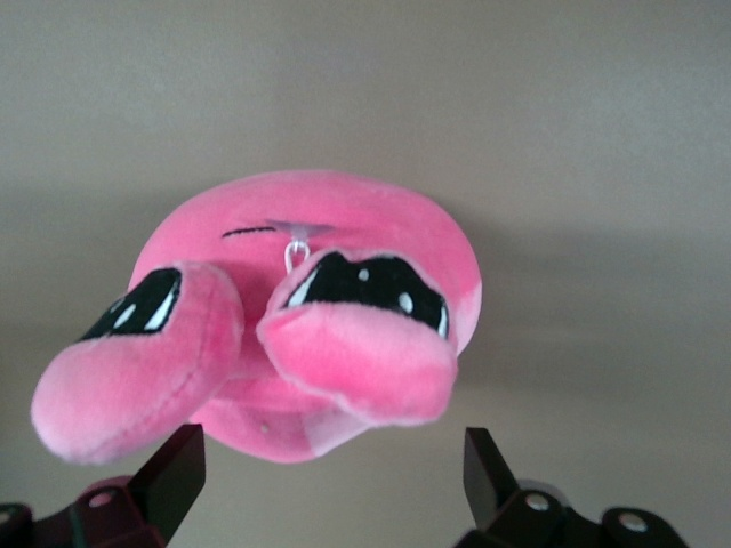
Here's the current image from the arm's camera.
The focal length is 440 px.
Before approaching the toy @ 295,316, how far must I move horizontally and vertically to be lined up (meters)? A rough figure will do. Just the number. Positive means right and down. -0.01, -0.05
